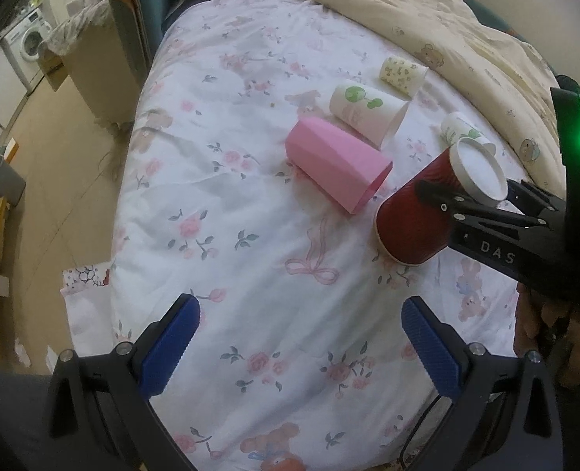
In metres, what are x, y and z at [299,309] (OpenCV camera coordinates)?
(0.008, 0.063, 0.199)

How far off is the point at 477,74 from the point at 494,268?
0.475 metres

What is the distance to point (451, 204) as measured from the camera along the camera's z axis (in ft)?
0.446

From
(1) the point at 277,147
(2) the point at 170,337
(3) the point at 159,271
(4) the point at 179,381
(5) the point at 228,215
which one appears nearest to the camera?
(2) the point at 170,337

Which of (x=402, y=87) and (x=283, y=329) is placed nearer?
(x=283, y=329)

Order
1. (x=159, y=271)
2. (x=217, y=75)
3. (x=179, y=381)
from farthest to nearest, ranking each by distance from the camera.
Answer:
(x=217, y=75)
(x=159, y=271)
(x=179, y=381)

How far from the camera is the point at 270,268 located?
208mm

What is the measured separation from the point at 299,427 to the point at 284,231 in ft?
0.594

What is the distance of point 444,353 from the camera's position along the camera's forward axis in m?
0.065

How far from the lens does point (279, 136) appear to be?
0.258m

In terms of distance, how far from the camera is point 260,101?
273 millimetres

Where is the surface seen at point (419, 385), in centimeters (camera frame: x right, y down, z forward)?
(12.6, 15.1, 18.0)

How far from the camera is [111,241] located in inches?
25.52

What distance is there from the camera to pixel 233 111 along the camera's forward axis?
0.261 metres

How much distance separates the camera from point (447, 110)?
0.326 metres

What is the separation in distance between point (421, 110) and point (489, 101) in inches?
7.25

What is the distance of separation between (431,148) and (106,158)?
1049 millimetres

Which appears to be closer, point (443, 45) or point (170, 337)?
point (170, 337)

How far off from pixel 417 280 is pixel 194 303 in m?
0.216

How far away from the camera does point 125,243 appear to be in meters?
0.185

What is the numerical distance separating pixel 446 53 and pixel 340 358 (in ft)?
1.864

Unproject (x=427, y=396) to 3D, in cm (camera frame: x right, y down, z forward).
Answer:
(13.5, 16.4, 17.2)

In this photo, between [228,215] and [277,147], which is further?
[277,147]
